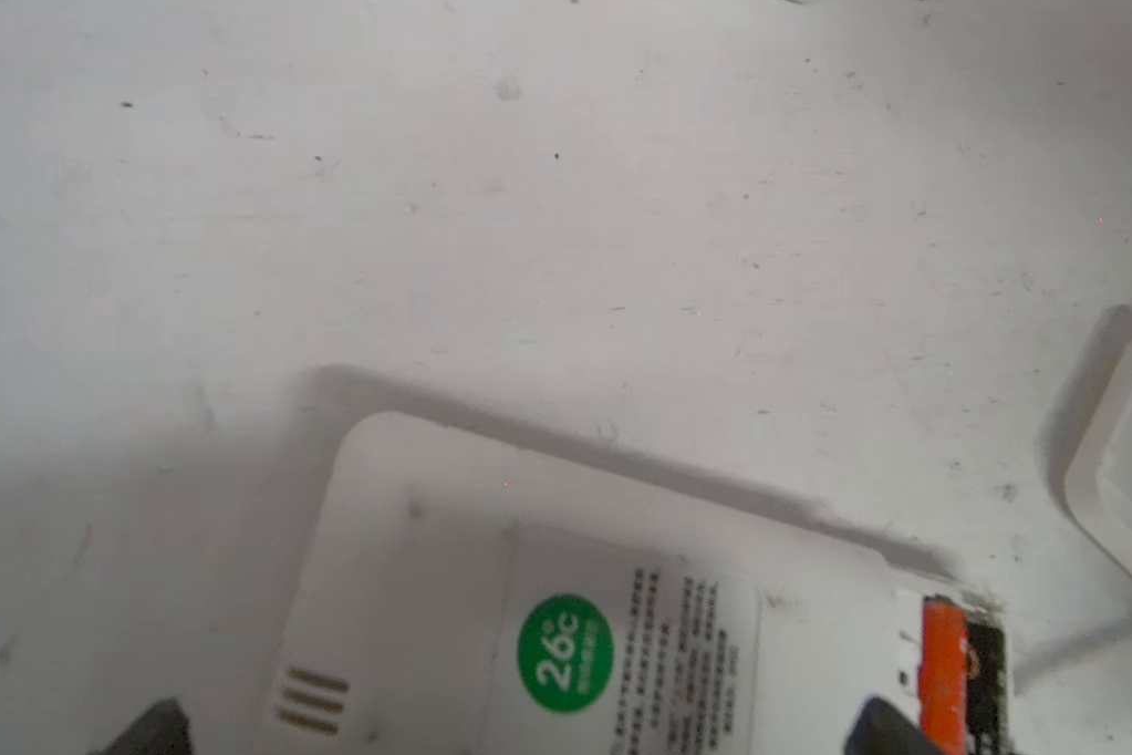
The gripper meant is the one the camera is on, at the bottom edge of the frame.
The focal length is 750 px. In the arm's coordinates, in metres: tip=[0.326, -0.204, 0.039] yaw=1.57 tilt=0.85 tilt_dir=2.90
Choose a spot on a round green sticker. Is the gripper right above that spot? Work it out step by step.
Round green sticker: pixel (567, 644)
Where the gripper would land: (483, 723)
Gap right in the image ~ 0.013 m
Gap up in the image ~ 0.010 m
Image right, in the arm's axes = (cos(yaw), sin(yaw)) = (cos(1.57), sin(1.57)) = (0.001, 1.000)
Image up, in the arm's axes = (-sin(yaw), cos(yaw)) = (-1.000, 0.001)
Move = gap right * image right + gap up * image up = 0.013 * (0.001, 1.000) + 0.010 * (-1.000, 0.001) = (-0.010, 0.013) m
Goal = tip + move = (0.326, -0.204) + (-0.010, 0.013) = (0.316, -0.191) m
Length of the move = sqrt((-0.010)**2 + 0.013**2) = 0.016 m
Lined up (within 0.02 m)? 0.016 < 0.02, so yes
